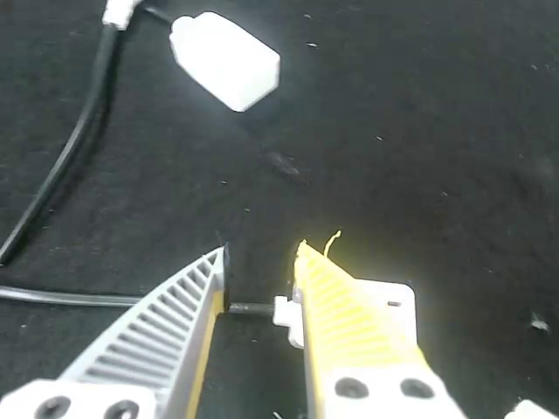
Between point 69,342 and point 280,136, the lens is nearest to point 69,342.
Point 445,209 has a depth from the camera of 210 mm.
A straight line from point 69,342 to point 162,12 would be 181 mm long.
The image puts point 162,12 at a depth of 230 mm.
